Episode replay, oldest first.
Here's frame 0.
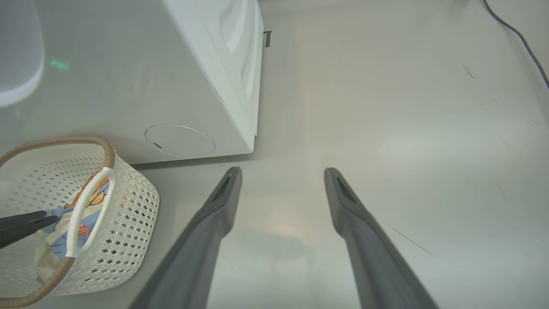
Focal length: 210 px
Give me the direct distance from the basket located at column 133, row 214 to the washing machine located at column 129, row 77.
205 mm

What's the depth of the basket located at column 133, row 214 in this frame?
331 mm

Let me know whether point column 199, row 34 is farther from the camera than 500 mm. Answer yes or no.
no

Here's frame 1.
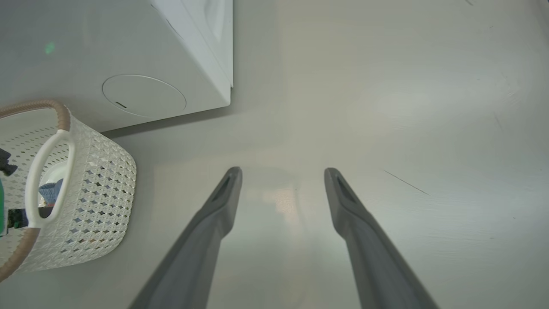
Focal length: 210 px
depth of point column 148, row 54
251 mm

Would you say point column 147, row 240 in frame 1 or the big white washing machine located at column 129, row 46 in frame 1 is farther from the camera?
point column 147, row 240 in frame 1

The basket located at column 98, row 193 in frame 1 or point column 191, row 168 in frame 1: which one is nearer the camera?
the basket located at column 98, row 193 in frame 1

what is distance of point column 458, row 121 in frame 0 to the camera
387 mm

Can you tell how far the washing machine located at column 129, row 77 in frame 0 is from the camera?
246 mm

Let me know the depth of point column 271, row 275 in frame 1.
285 mm

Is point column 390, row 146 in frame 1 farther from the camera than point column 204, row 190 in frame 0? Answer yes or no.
no

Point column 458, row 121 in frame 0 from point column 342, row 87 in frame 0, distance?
238 mm

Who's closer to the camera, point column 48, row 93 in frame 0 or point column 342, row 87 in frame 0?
point column 48, row 93 in frame 0

